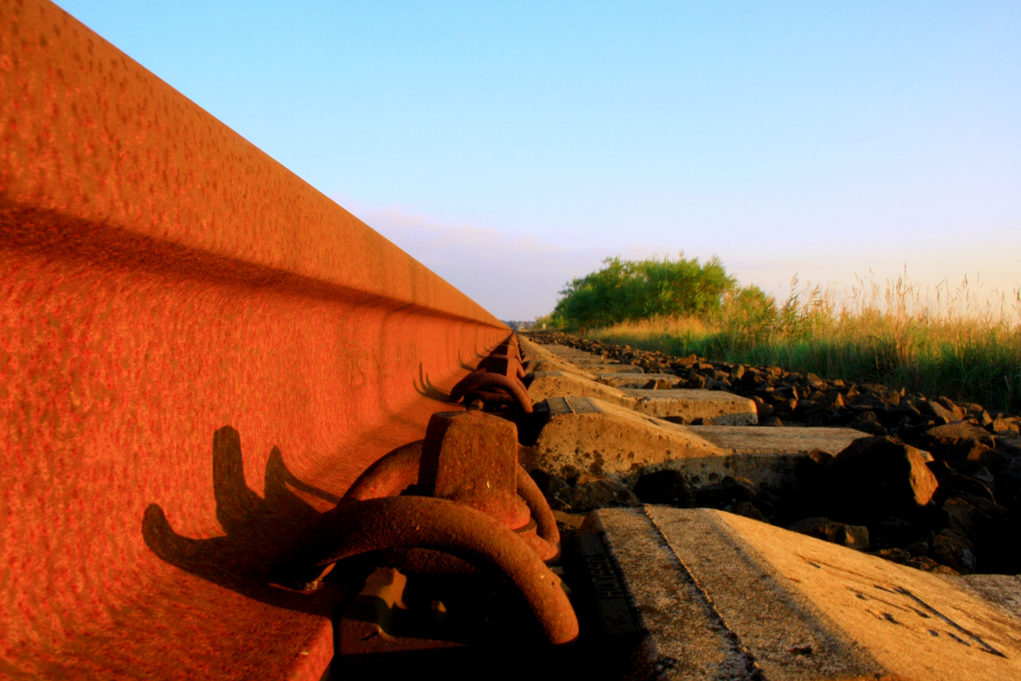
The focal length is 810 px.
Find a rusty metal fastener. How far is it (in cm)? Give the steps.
Location: (443, 537)
Edges: (321, 514), (566, 594)
Size in pixels = √((566 - 321)² + (594 - 514)²) = 258 px
Actual size ≈ 12.1 cm
Depth = focal length · actual size / size in pixels = 810 · 12.1 / 258 = 38.0 cm
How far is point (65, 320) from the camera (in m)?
0.333
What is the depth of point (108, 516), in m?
0.358
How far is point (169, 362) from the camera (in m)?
0.395
